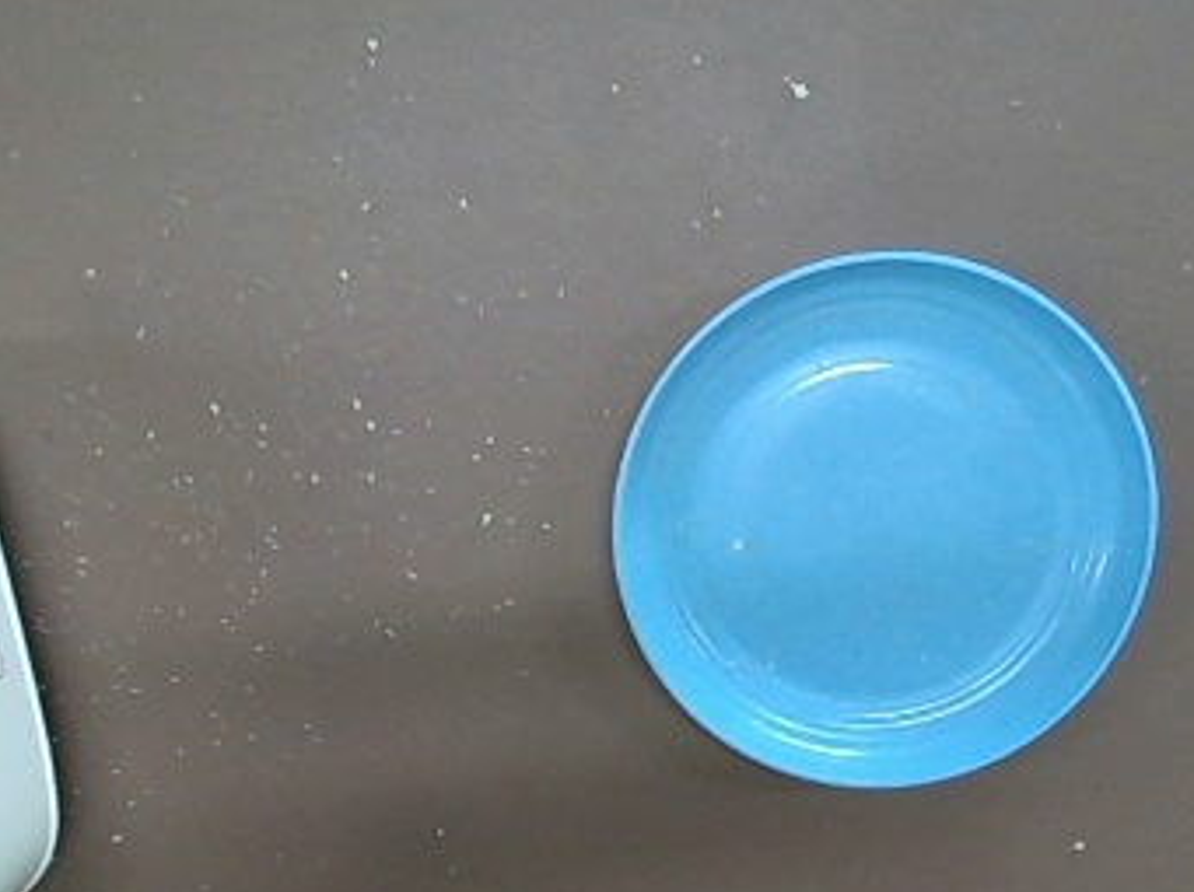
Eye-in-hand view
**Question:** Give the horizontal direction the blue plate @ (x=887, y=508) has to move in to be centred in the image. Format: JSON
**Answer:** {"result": "left"}

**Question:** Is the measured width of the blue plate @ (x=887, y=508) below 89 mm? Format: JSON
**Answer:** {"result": false}

